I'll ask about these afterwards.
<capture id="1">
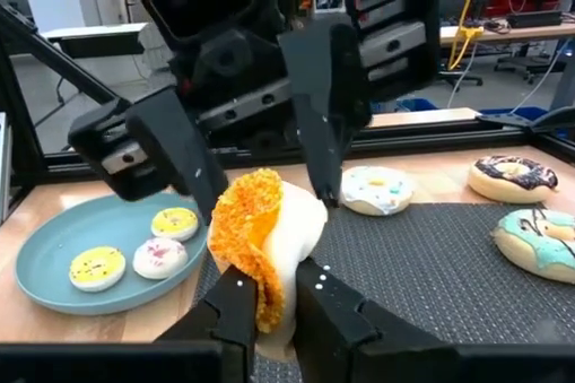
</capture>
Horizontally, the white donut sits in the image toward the left.
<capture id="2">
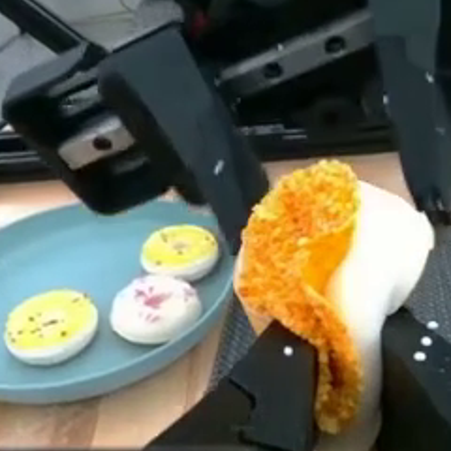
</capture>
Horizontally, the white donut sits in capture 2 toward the left.
